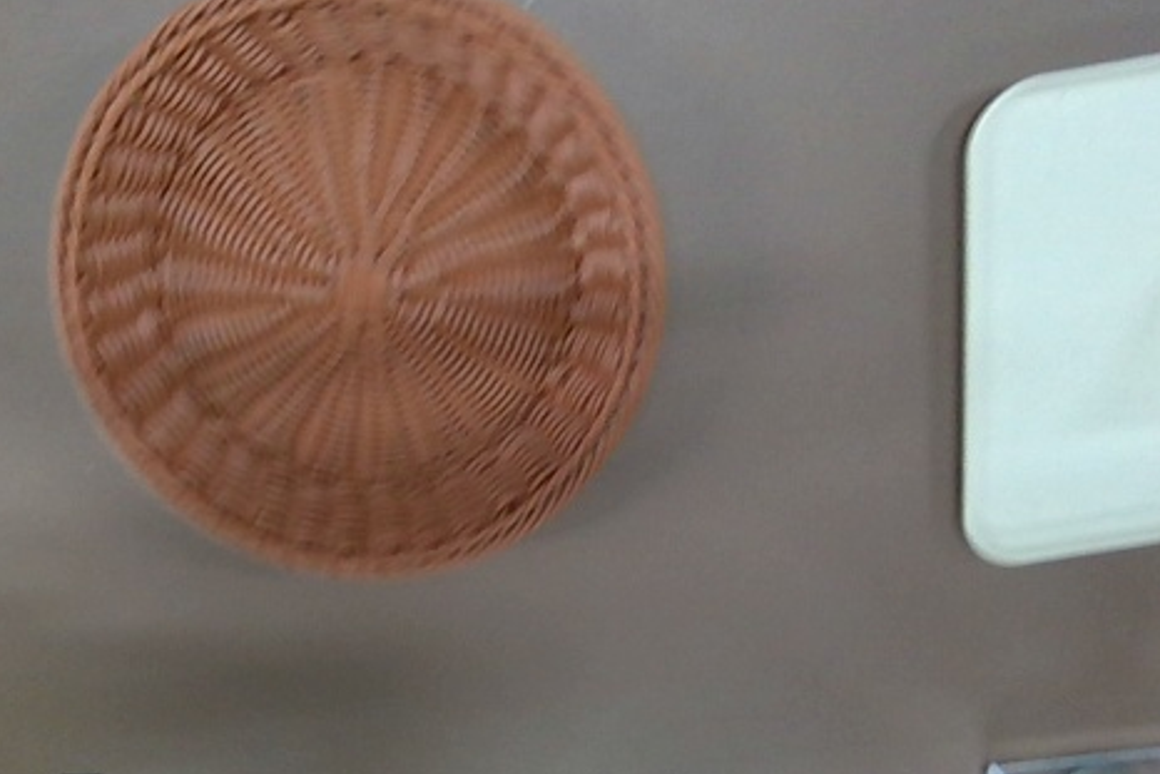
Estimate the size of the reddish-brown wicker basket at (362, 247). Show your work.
True size ≈ 28.7 cm
Edge pixels: (140, 49), (578, 487)
Size in pixels = √((578 − 140)² + (487 − 49)²) = 619 px
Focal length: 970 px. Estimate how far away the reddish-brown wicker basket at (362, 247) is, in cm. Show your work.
Depth = focal length × true size / size in pixels = 970 × 28.7 / 619 = 45.0 cm
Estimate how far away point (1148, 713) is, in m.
0.610
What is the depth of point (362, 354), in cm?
51.8
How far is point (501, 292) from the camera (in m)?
0.504
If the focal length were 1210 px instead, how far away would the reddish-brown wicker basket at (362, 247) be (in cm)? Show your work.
Depth = focal length × true size / size in pixels = 1210 × 28.7 / 619 = 56.1 cm
